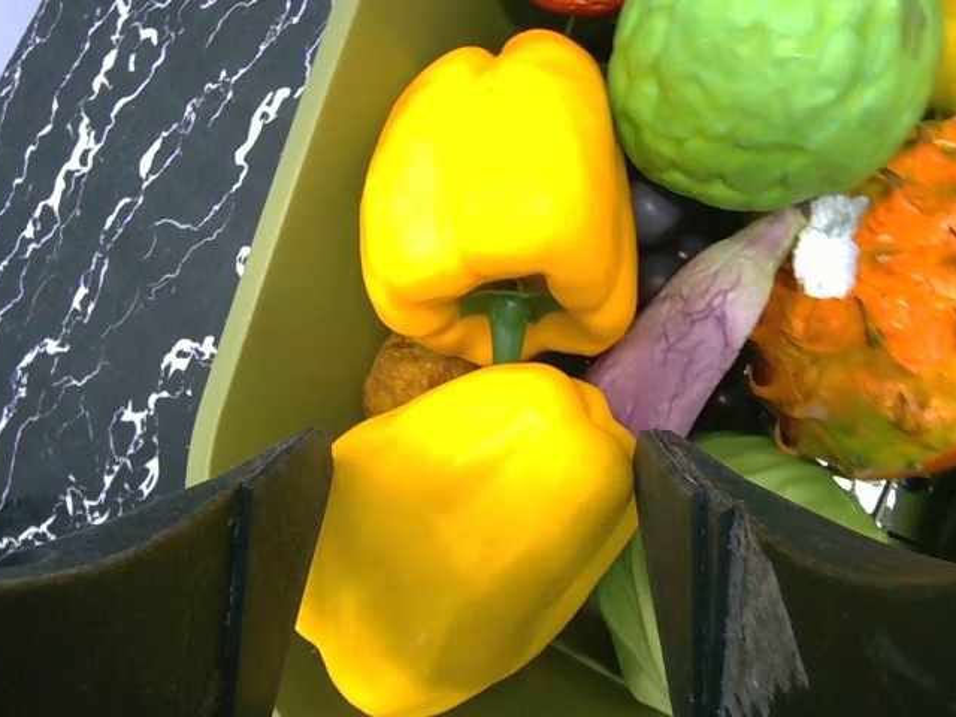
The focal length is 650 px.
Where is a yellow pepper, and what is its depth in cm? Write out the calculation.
Position in the image: (478, 519)
Endpoints: (306, 638), (617, 422)
Apparent size = sqrt((617 - 306)^2 + (638 - 422)^2) = 379 px
Physical size ≈ 8.5 cm
Distance = focal length * physical size / apparent size = 650 * 8.5 / 379 = 14.6 cm
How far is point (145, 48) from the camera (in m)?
0.400
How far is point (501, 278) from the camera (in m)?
0.157
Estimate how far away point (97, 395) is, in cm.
40.4
